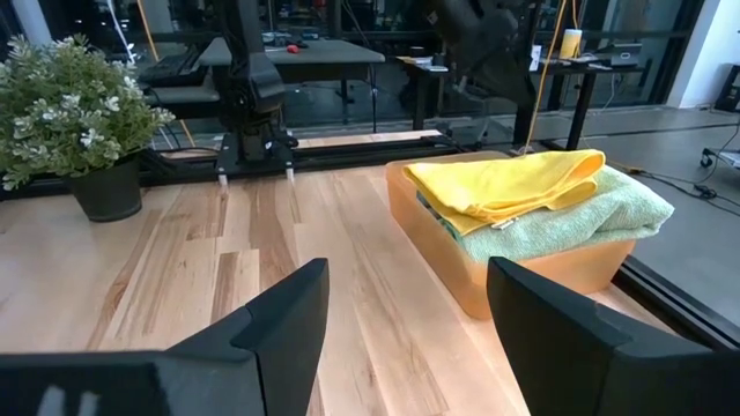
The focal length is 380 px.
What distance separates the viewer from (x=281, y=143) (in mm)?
654

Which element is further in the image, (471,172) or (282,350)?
(471,172)

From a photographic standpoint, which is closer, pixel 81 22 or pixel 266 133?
pixel 266 133

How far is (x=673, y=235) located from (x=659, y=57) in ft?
9.71

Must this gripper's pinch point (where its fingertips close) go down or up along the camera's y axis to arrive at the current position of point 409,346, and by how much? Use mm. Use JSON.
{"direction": "down", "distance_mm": 96}

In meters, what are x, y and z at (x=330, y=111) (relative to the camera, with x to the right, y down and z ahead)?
(-0.456, -0.926, 3.503)

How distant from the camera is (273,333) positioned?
0.06m

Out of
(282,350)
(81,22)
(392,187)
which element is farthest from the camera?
(81,22)

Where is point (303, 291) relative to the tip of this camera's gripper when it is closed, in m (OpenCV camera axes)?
(-0.027, -0.001, -0.029)

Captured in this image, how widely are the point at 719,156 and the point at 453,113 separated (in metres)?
2.20

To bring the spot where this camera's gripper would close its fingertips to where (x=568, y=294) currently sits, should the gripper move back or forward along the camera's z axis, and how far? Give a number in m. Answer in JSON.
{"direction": "back", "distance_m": 0.029}

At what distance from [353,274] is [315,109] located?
3.30 meters

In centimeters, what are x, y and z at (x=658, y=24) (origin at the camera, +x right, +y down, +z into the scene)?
(291.2, -194.1, 387.7)

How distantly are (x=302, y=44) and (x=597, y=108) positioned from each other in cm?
402.5

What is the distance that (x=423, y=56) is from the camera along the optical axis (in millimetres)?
2843

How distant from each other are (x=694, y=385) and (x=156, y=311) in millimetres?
392

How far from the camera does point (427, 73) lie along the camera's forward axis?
231.9 cm

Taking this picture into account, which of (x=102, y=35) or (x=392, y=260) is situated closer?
(x=392, y=260)

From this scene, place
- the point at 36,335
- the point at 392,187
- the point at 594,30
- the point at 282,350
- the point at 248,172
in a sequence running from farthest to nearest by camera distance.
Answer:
the point at 594,30, the point at 248,172, the point at 392,187, the point at 36,335, the point at 282,350

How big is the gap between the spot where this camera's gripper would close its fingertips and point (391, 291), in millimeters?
275

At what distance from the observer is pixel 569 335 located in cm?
6.8

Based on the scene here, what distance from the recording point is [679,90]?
13.697 feet

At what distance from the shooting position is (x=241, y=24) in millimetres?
520

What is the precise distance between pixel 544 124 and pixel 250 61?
12.260 ft

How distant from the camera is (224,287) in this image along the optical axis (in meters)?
0.38

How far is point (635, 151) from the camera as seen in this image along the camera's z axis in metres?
3.35

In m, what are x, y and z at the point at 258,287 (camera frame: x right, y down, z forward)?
(-0.121, 0.077, 0.377)
